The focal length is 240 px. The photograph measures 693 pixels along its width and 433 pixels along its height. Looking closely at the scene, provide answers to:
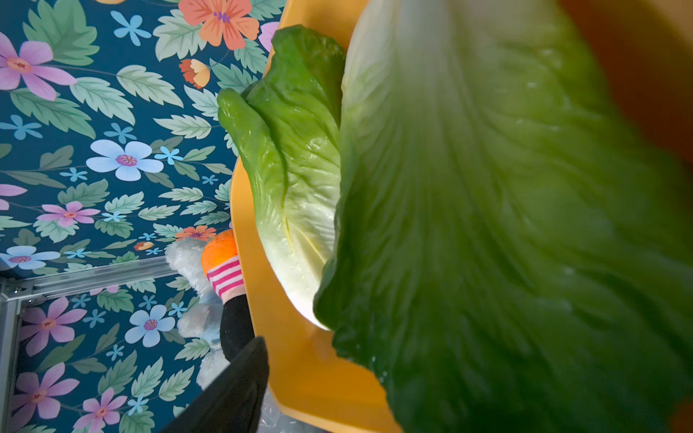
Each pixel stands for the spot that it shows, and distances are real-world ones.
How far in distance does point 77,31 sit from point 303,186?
0.312 m

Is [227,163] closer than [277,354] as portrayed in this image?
No

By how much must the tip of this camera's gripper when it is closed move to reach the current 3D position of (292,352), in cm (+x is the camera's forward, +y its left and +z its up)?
(18.0, 7.5, -10.0)

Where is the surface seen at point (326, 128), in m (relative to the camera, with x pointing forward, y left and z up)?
(0.133, 0.017, 0.042)

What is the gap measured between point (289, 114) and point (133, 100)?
31.2 cm

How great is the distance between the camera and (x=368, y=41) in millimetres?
100

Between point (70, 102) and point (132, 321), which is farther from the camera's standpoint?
point (132, 321)

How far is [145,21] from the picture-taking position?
256mm

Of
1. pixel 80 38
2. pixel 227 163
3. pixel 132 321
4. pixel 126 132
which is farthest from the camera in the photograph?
pixel 132 321

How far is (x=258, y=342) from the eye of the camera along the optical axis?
0.302ft

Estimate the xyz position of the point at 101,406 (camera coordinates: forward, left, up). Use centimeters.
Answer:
(47.8, 50.5, -35.8)

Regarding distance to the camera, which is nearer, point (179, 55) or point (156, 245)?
point (179, 55)

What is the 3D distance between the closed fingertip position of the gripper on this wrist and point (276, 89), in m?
0.139

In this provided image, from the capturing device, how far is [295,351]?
0.277 metres

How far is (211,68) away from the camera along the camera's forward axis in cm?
31.5

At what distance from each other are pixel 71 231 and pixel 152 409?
0.372 meters

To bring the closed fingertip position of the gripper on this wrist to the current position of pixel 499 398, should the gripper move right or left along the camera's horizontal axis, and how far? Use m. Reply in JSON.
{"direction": "right", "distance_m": 0.032}

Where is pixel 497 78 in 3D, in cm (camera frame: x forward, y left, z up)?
(6.3, -3.6, 3.2)

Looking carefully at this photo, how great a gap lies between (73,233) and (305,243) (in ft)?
1.925

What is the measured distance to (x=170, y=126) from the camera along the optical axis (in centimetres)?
35.7

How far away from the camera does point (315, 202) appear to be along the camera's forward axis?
13.4 centimetres

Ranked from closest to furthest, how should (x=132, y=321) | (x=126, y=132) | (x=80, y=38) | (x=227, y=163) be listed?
(x=80, y=38) → (x=126, y=132) → (x=227, y=163) → (x=132, y=321)

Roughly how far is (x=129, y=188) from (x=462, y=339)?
557 millimetres

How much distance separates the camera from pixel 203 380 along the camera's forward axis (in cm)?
38.0

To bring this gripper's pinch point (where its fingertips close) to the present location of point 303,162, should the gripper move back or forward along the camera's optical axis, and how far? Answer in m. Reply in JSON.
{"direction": "forward", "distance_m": 0.043}

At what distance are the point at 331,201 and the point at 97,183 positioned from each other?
1.576 feet

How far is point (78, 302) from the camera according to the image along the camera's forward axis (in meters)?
0.532
